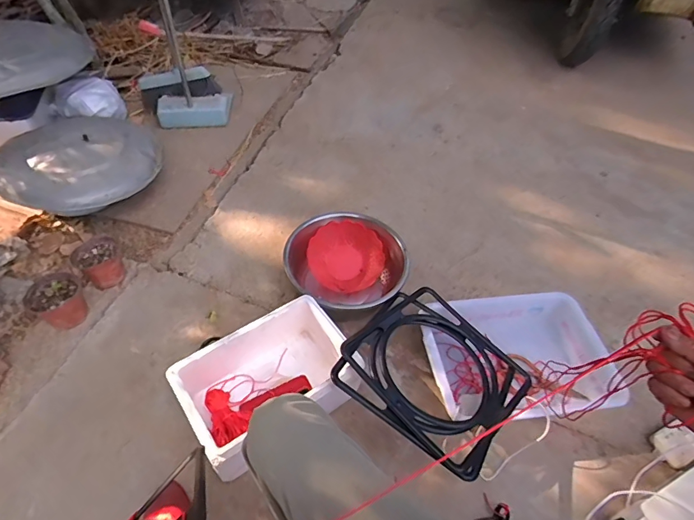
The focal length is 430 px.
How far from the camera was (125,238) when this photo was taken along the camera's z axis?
1.307 metres

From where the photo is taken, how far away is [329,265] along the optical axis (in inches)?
48.65

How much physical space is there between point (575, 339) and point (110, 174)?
1.351 meters

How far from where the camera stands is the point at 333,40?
2280 mm

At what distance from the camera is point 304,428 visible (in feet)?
1.566

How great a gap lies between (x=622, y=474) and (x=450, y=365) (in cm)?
41.0

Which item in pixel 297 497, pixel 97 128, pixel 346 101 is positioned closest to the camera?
pixel 297 497

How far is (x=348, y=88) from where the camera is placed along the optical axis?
6.587 feet

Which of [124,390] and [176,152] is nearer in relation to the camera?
[124,390]

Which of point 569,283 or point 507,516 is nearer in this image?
point 507,516

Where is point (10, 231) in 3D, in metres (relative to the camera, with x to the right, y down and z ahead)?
(-0.998, -0.086, 1.266)

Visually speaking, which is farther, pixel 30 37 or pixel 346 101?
pixel 346 101

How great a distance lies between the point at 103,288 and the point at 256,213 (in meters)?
0.480

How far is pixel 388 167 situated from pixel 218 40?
1.239 m

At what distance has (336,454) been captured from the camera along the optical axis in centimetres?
46.9

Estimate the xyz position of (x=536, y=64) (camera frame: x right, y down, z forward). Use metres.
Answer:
(0.888, -0.914, 1.997)

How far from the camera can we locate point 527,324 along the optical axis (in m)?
1.119

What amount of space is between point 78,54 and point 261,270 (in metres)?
0.986

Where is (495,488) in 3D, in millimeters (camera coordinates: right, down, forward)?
(303, 466, 869)

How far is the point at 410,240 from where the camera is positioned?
129.8cm

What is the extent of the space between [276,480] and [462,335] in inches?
25.88

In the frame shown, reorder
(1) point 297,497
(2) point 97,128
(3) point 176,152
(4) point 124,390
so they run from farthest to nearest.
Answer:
(3) point 176,152 > (2) point 97,128 > (4) point 124,390 > (1) point 297,497

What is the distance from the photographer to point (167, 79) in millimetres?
1575
